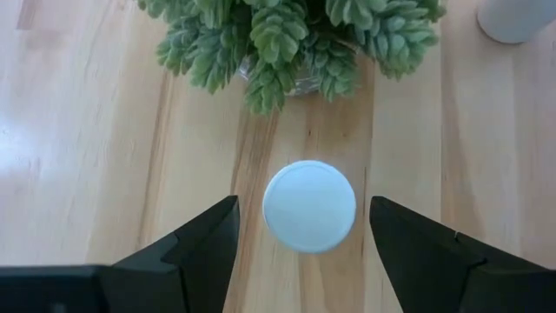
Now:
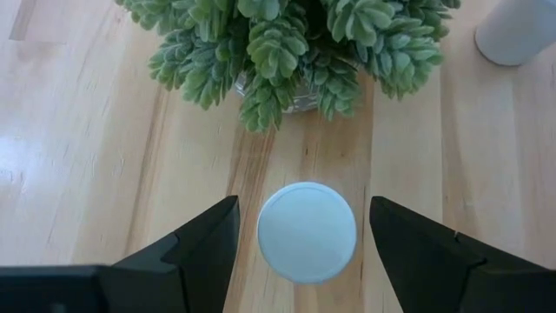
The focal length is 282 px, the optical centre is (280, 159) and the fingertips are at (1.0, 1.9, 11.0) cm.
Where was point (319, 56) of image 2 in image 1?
[319, 40]
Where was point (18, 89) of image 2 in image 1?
[29, 77]
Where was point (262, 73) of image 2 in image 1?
[265, 57]
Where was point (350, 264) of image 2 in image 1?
[349, 237]
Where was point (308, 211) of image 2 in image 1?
[311, 187]
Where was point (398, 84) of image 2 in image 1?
[394, 66]
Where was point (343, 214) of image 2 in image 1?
[344, 190]
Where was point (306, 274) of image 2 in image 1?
[309, 245]
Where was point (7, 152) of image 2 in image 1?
[23, 139]
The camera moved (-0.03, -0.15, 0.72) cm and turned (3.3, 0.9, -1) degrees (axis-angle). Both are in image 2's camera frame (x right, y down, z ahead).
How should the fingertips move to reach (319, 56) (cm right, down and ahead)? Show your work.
Match in image 1: (319, 40)
Lens distortion: small
Corrected for the turn = (319, 40) rotated by (-3.3, -0.9, 1) degrees = (316, 60)
Shift in y = 60 - 56 = 4 px, too small to triangulate
Depth ≈ 10.2 cm
Right of the camera = (x - centre x) × depth / focal length = (319 - 280) × 10.2 / 282 = 1.4 cm
Down from the camera = (y - centre y) × depth / focal length = (56 - 159) × 10.2 / 282 = -3.7 cm
From the fingertips = (right, down, depth) - fingertips = (1.4, -3.7, 10.2) - (1.0, 1.9, 11.0) = (0.4, -5.6, -0.8) cm
Between the fingers? no
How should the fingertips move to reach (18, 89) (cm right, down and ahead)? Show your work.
Match in image 1: (29, 77)
Lens distortion: small
Corrected for the turn = (29, 77) rotated by (-3.3, -0.9, 1) degrees = (26, 89)
Shift in x = 26 - 18 = 8 px, too small to triangulate
Depth ≈ 20.5 cm
Right of the camera ≈ -19.3 cm
Down from the camera ≈ -5.2 cm
From the fingertips = (right, down, depth) - fingertips = (-19.3, -5.2, 20.5) - (1.0, 1.9, 11.0) = (-20.3, -7.1, 9.5) cm
Between the fingers? no
